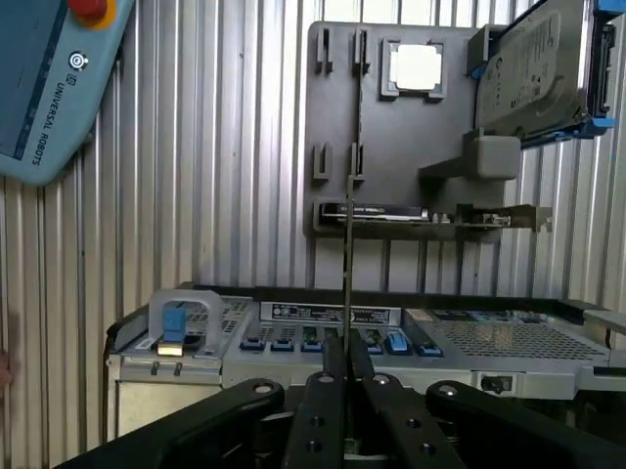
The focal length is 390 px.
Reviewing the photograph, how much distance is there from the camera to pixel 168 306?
0.864 feet

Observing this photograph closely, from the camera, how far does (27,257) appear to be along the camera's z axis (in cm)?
39.5

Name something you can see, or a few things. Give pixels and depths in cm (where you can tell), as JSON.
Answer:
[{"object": "ram", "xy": [348, 253]}, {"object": "teach pendant", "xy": [40, 79], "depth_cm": 34.7}]

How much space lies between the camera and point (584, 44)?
0.245 metres

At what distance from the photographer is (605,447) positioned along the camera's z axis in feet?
0.245

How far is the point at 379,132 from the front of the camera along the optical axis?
0.389m

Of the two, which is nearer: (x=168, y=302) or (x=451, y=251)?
(x=168, y=302)

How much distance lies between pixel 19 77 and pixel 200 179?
0.596 ft

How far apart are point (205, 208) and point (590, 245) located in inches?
16.18

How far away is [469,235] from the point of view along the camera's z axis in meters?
0.406

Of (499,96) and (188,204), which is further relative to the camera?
(188,204)

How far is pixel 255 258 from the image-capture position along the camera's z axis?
1.316 ft

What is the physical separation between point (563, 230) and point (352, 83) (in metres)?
0.273

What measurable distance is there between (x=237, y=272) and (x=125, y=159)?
0.531 feet

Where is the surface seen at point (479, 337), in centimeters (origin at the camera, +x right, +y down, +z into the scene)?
(13.4, 7.9, 30.7)

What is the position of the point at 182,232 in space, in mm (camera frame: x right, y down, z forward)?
(-134, -7, 396)

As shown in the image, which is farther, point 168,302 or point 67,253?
point 67,253

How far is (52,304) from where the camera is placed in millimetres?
399
